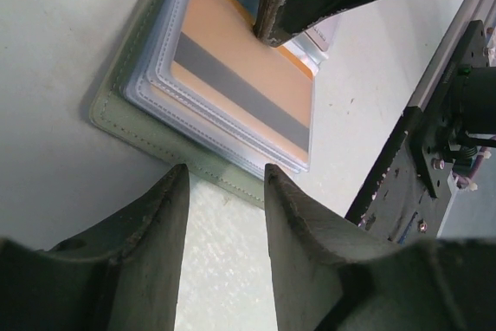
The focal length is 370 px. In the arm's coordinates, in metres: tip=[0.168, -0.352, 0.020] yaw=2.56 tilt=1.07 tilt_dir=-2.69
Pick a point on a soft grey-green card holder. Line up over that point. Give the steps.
Soft grey-green card holder: pixel (118, 117)
Spot straight below the gripper: (203, 167)
Gap right in the image ≈ -0.039 m
Gap up in the image ≈ 0.021 m
Image right, in the arm's axes = (cos(yaw), sin(yaw)) = (cos(2.56), sin(2.56)) = (-0.836, 0.549)
Image up, in the arm's axes = (-sin(yaw), cos(yaw)) = (-0.549, -0.836)
Move = gap right × image right + gap up × image up = -0.039 × (-0.836, 0.549) + 0.021 × (-0.549, -0.836) = (0.021, -0.039) m
Goal = tip + move = (0.168, -0.352) + (0.021, -0.039) = (0.189, -0.391) m
Length of the move = √(0.021² + (-0.039)²) = 0.044 m
Lined up to begin with (within 0.02 m)? 0.044 ≥ 0.02, so no
